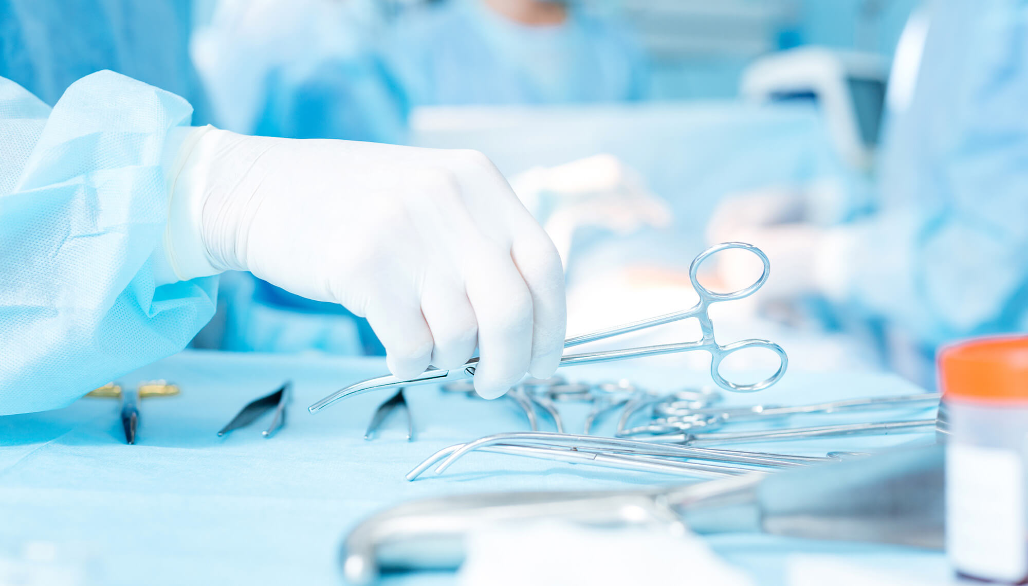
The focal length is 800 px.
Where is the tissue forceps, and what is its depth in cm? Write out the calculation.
Position in the image: (624, 329)
Endpoints: (307, 407), (768, 275)
Apparent span = √((768 − 307)² + (407 − 275)²) = 480 px
Actual span ≈ 18.2 cm
Distance = focal length × actual span ÷ apparent span = 800 × 18.2 ÷ 480 = 30.3 cm
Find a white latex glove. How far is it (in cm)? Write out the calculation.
Position in the image: (378, 243)
Endpoints: (178, 172), (563, 314)
Apparent span = √((563 − 178)² + (314 − 172)²) = 410 px
Actual span ≈ 15.3 cm
Distance = focal length × actual span ÷ apparent span = 800 × 15.3 ÷ 410 = 29.9 cm
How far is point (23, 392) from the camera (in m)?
0.29
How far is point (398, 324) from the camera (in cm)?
29.2
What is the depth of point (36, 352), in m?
0.29
